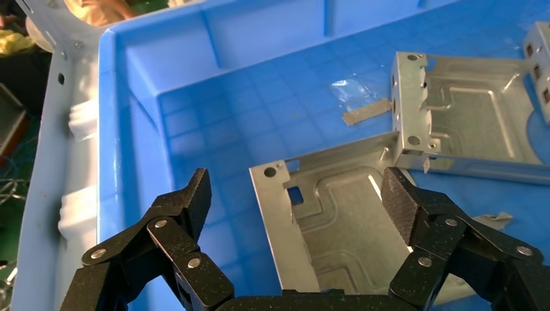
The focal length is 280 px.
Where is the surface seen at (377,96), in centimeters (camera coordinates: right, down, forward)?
(11.0, -6.7, 30.5)

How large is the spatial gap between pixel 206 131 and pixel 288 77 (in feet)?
0.382

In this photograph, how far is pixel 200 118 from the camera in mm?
314

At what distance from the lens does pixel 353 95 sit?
31.0 cm

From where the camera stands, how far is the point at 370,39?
0.357 m

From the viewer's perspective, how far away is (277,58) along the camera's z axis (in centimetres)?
35.4

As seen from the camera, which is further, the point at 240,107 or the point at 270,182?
the point at 240,107

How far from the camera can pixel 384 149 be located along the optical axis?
254 mm

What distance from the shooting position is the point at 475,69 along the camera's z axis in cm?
29.6

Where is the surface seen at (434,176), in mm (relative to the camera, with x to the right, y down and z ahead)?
(141, 16, 249)

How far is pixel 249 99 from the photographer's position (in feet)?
1.056

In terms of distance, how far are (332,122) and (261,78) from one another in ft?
0.348

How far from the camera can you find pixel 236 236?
238 millimetres

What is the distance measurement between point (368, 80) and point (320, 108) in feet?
0.227

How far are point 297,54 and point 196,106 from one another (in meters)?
0.142

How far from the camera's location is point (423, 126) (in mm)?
237

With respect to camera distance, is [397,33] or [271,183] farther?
[397,33]

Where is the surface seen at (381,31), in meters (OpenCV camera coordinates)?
(0.137, -0.166, 0.363)

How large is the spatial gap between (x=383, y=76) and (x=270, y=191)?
20.0cm

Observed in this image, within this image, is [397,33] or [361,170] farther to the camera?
[397,33]

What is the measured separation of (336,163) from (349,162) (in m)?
0.012
